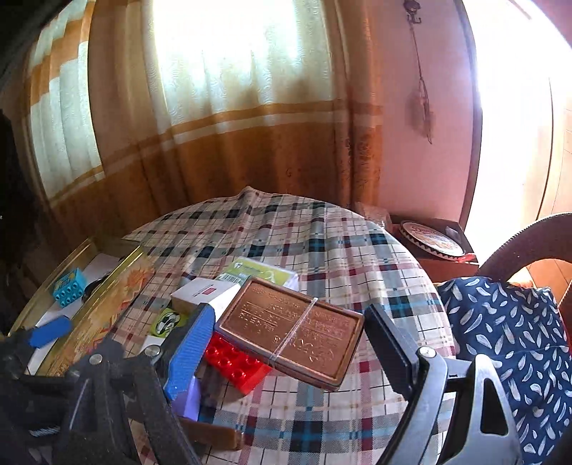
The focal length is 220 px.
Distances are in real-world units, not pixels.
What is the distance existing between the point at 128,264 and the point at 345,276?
269mm

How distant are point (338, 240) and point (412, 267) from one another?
0.331 feet

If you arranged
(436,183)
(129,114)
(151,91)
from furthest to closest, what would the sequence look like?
(436,183) > (129,114) > (151,91)

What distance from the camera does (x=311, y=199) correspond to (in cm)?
38.4

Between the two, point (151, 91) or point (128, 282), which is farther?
point (151, 91)

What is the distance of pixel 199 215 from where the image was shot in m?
0.400

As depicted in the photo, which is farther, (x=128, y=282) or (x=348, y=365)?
(x=128, y=282)

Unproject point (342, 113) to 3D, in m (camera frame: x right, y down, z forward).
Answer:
(0.140, -0.344, 0.484)

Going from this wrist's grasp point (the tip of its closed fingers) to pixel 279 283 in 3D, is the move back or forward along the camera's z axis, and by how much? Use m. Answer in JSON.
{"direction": "forward", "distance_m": 0.077}

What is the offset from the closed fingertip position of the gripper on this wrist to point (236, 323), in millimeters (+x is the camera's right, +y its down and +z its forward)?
(-29, 4, -20)

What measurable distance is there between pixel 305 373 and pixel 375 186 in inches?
25.43

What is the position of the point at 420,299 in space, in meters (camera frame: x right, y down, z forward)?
(0.127, 0.051, 0.180)

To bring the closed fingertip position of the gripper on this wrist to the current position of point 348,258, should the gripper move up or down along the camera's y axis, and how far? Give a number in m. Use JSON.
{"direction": "up", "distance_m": 0.023}

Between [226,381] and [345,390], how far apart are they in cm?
9.5

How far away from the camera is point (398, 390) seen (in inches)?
2.56

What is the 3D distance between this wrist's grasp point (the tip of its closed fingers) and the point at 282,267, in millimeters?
134

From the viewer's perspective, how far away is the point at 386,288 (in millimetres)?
200

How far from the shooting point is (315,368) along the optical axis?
8.9 centimetres

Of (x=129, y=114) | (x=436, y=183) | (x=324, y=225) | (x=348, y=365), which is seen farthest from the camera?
(x=436, y=183)

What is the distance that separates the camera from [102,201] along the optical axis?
712 mm

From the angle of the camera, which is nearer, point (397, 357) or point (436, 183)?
point (397, 357)

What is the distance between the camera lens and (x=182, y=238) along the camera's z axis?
1.151 ft

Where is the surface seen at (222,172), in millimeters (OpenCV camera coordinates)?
(-210, -237, 651)

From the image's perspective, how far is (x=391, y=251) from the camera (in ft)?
0.798

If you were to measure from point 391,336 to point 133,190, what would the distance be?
0.863 metres

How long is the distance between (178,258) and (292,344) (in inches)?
10.52

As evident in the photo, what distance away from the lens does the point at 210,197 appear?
71.0cm
